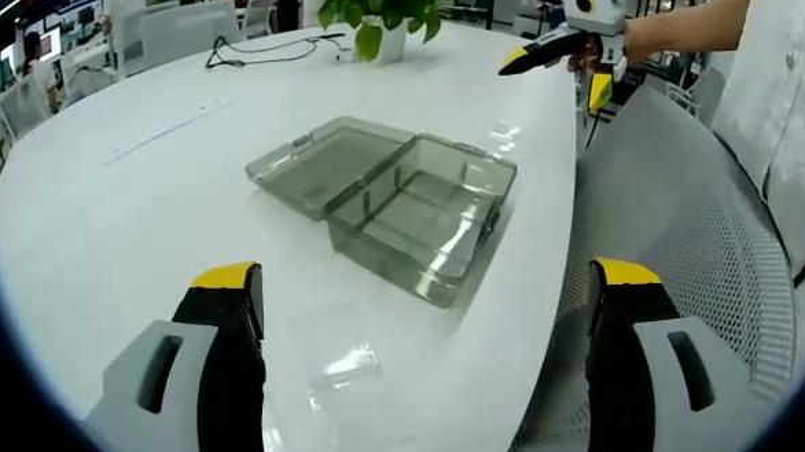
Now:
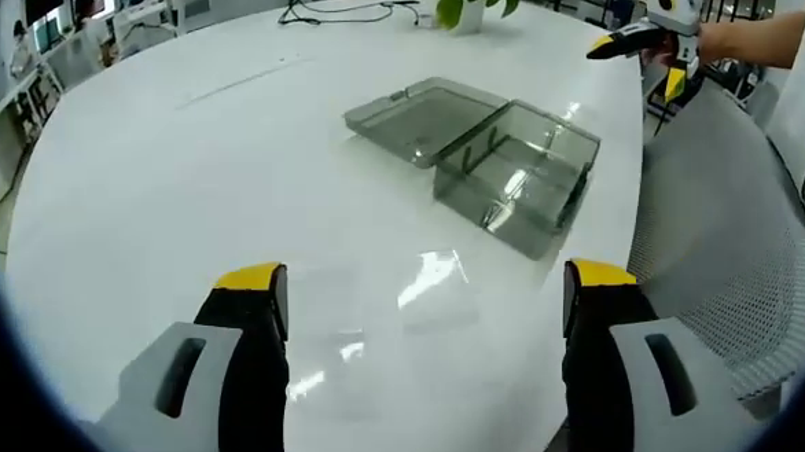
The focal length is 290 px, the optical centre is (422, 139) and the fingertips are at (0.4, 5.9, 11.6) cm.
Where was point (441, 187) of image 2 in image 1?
[340, 238]
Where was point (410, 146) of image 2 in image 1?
[305, 198]
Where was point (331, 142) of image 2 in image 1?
[236, 196]
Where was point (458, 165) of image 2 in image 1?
[352, 215]
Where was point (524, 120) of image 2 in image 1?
[432, 153]
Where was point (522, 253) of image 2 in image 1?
[430, 302]
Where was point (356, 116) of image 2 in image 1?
[258, 167]
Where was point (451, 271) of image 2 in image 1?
[351, 327]
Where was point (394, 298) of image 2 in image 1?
[296, 355]
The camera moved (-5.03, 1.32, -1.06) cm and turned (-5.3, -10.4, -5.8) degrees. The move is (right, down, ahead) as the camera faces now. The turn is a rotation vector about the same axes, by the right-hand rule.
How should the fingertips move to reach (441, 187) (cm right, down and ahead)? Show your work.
In image 1: (340, 238)
Lens distortion: too large to triangulate
Estimated depth ≈ 24.1 cm
Right of the camera = (x - centre x) * depth / focal length = (441 - 422) * 24.1 / 290 = 1.6 cm
Down from the camera = (y - centre y) * depth / focal length = (187 - 139) * 24.1 / 290 = 4.0 cm
Offset = (right, down, depth) - fingertips = (1.6, 4.0, 24.1) - (0.4, 5.9, 11.6) = (1.2, -1.9, 12.5) cm
Between the fingers? no
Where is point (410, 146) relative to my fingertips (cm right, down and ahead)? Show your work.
In image 1: (305, 198)
Lens distortion: too large to triangulate
Estimated depth ≈ 27.0 cm
Right of the camera = (x - centre x) * depth / focal length = (410 - 422) * 27.0 / 290 = -1.1 cm
Down from the camera = (y - centre y) * depth / focal length = (146 - 139) * 27.0 / 290 = 0.7 cm
Offset = (right, down, depth) - fingertips = (-1.1, 0.7, 27.0) - (0.4, 5.9, 11.6) = (-1.5, -5.2, 15.4) cm
Between the fingers? no
